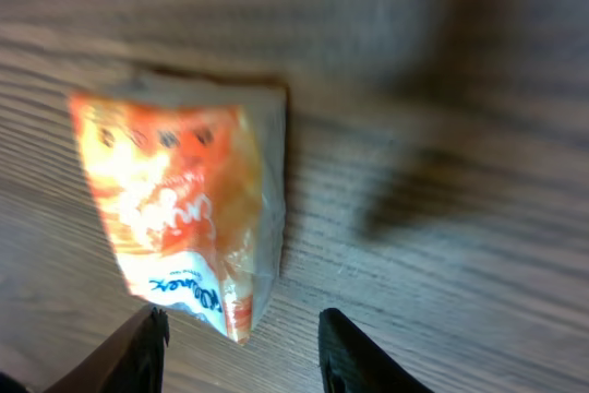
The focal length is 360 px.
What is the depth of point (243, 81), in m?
0.095
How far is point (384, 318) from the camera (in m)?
0.116
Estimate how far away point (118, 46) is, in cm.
10.6
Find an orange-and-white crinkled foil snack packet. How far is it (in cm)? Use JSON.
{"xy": [181, 137], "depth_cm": 8.0}
